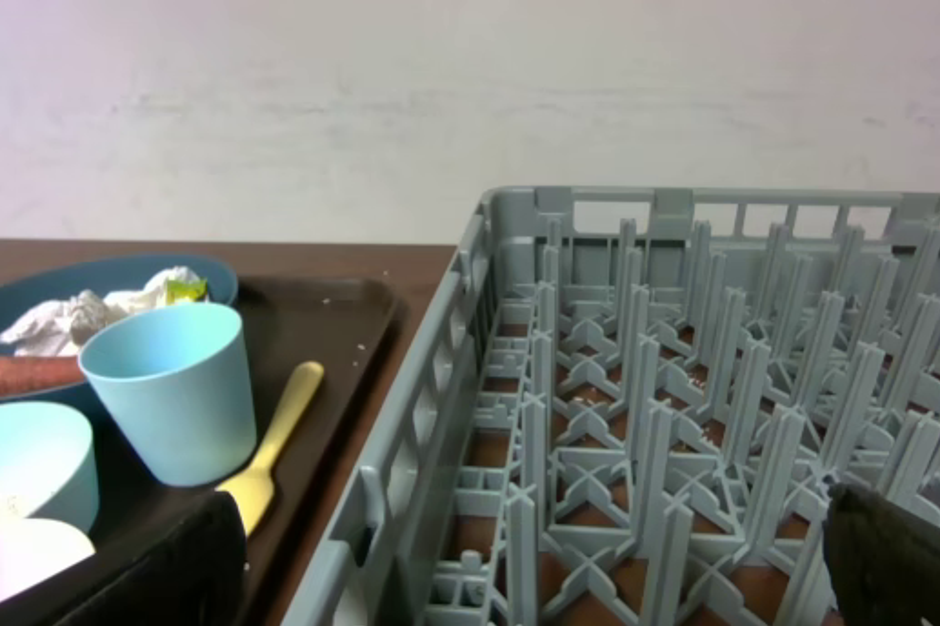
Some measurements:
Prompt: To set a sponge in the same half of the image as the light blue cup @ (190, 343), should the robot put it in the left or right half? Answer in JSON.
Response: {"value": "left"}

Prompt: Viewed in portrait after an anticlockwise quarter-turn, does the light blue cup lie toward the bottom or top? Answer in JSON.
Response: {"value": "bottom"}

